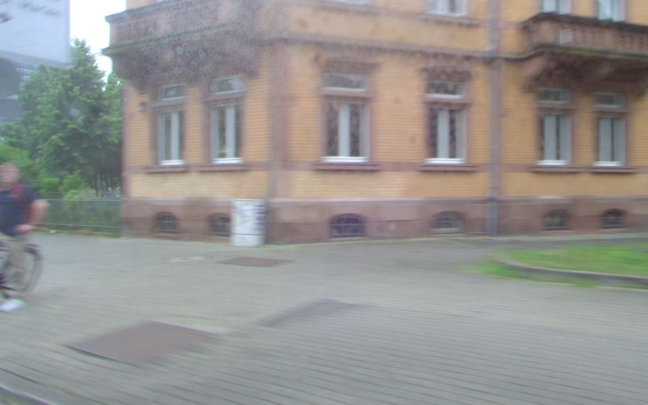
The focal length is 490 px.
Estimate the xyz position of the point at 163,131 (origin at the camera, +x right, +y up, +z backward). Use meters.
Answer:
(-4.38, 1.89, -13.85)

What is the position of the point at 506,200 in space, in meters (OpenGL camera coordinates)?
(4.83, 0.04, -12.41)

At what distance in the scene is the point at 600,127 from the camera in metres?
15.4

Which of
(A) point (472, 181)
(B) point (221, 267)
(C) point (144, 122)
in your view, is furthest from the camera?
(C) point (144, 122)

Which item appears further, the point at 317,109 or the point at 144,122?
the point at 144,122

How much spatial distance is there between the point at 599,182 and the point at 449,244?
18.5 feet

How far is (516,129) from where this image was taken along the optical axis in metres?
12.5

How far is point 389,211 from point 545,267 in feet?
17.5

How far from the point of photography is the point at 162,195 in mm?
13503

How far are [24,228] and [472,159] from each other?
967cm

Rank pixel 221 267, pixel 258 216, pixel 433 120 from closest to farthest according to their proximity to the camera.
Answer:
pixel 221 267 → pixel 258 216 → pixel 433 120

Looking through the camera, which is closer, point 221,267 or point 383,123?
point 221,267

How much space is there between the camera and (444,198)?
1222 cm

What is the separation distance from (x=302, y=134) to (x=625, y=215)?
380 inches

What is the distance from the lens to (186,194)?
13004mm

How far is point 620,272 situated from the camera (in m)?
6.38

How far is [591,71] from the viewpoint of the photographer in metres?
12.4

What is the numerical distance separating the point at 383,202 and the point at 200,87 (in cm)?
541

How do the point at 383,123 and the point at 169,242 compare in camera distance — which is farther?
the point at 169,242

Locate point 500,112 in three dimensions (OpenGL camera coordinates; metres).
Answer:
(4.67, 2.30, -12.40)

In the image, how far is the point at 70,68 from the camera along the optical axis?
27.2ft

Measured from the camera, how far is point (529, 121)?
12584 millimetres

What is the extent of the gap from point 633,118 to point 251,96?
10.9 metres
